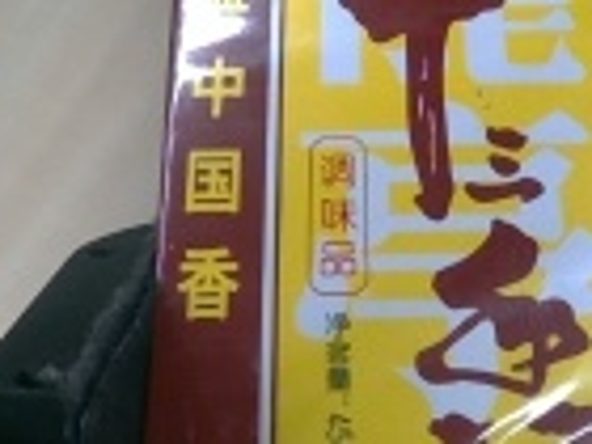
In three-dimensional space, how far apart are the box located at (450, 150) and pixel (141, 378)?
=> Between the box located at (450, 150) and pixel (141, 378), the distance is 3.3 cm.
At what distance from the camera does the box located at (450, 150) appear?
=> The z-distance from the camera to the box located at (450, 150) is 8.1 cm.
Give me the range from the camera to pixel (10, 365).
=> Looking through the camera, pixel (10, 365) is about 7.0 cm away.
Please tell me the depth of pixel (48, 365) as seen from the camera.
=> Relative to the camera, pixel (48, 365) sits at a depth of 6.9 cm.
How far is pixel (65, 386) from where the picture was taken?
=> Pixel (65, 386) lies at roughly 6.7 cm from the camera.
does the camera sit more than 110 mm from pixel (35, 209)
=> Yes.
